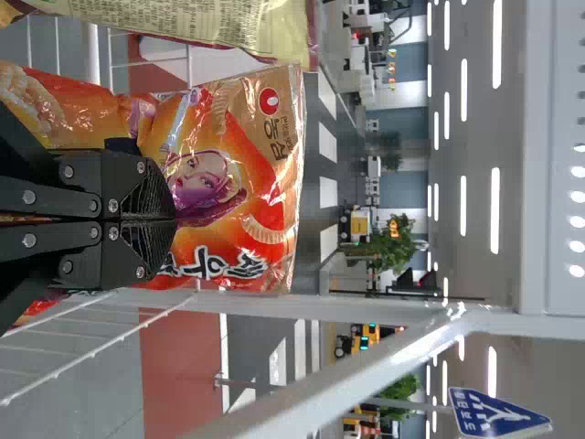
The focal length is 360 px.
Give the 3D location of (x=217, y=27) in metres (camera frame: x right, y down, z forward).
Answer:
(-0.055, -0.132, 0.249)

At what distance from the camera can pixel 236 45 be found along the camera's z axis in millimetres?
260

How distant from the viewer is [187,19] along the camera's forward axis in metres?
0.243

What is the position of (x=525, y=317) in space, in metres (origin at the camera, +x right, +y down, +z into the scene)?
(0.148, 0.065, 0.231)

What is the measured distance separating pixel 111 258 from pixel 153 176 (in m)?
0.042

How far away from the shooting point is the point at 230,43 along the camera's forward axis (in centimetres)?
25.7

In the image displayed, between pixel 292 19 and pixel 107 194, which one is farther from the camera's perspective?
pixel 292 19

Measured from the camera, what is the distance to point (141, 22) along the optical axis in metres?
0.240

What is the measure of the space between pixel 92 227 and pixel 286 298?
0.182 m

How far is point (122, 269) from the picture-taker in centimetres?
13.6

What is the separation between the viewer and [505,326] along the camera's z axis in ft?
0.769

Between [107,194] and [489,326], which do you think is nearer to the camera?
[107,194]

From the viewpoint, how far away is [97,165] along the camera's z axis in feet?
0.403

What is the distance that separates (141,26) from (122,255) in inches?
7.23

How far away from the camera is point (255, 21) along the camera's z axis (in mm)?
257

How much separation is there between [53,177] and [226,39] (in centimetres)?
18.6
